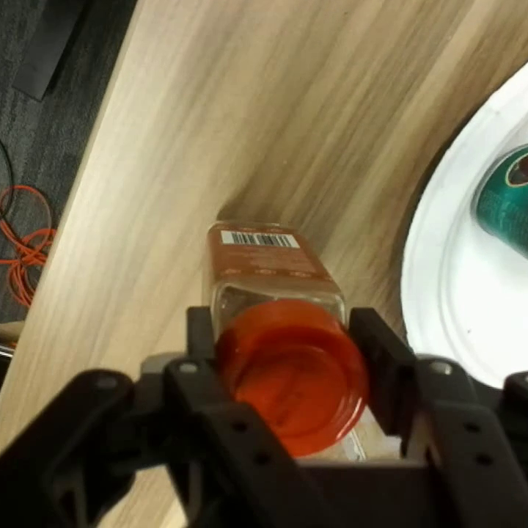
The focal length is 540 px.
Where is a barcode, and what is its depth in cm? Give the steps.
Position in the image: (232, 237)
Edges: (221, 237), (296, 241)
Span in pixels = √((296 − 221)² + (241 − 237)²) = 75 px
Physical span ≈ 3.0 cm
Distance from the camera = focal length × physical span ÷ span in pixels = 540 × 3.0 ÷ 75 = 21.6 cm
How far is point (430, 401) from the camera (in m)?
0.11
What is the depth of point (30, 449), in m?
0.10
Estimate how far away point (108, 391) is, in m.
0.11
